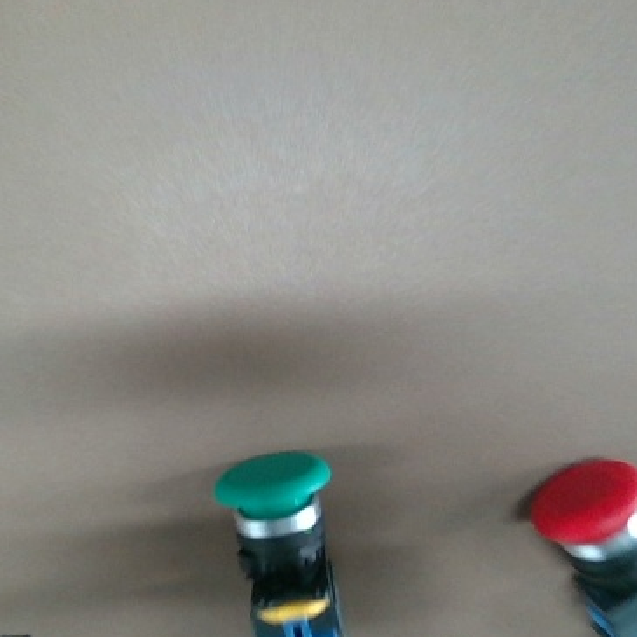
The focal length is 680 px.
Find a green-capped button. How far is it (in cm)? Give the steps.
Pixel: (269, 487)
Edge pixels: (215, 494), (329, 478)
Span in the image = sqrt((329 - 215)^2 + (494 - 478)^2) = 115 px
True span ≈ 3.8 cm
Depth = focal length * true span / span in the image = 680 * 3.8 / 115 = 22.5 cm
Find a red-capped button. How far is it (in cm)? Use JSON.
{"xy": [590, 498], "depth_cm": 22.6}
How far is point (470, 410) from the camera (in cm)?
23.9
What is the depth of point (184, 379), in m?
0.235
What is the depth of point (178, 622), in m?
0.255
